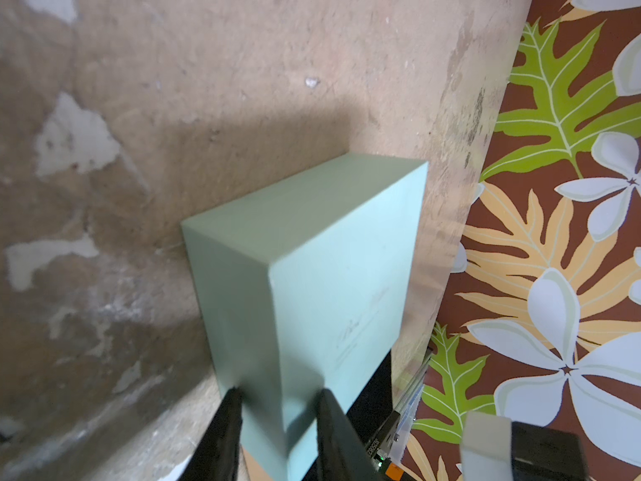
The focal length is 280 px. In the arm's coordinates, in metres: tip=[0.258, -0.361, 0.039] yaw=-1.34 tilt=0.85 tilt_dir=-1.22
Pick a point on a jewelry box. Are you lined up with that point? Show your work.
Jewelry box: pixel (318, 261)
Where the gripper would land if lowered straight down: (281, 407)
Offset right in the image ~ 0.002 m
Offset up in the image ~ 0.053 m
Image right, in the arm's axes = (cos(yaw), sin(yaw)) = (cos(-1.34), sin(-1.34)) = (0.229, -0.973)
Image up, in the arm's axes = (-sin(yaw), cos(yaw)) = (0.973, 0.229)
Move = offset right * image right + offset up * image up = 0.002 * (0.229, -0.973) + 0.053 * (0.973, 0.229) = (0.052, 0.010) m
Goal = tip + move = (0.258, -0.361) + (0.052, 0.010) = (0.310, -0.351) m
Distance to move = sqrt(0.052**2 + 0.010**2) = 0.053 m
Lined up (within 0.02 m)? 0.053 >= 0.02, so no
